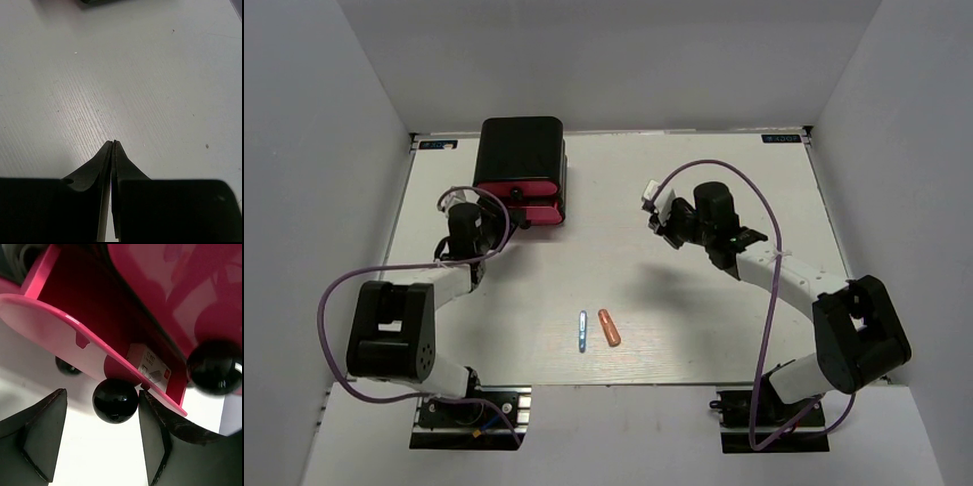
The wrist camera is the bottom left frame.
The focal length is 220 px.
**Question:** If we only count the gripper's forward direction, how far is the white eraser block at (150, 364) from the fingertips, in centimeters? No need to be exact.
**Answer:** roughly 4 cm

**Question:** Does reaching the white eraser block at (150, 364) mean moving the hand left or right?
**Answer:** right

